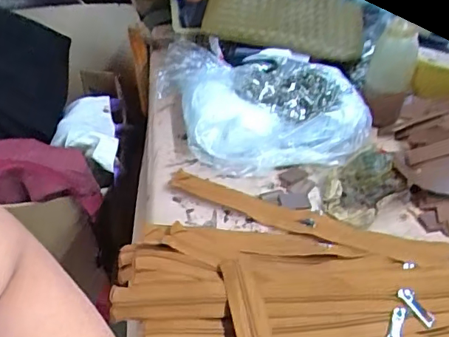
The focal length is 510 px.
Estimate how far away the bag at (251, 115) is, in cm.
60.1
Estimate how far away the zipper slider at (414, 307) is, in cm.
41.4
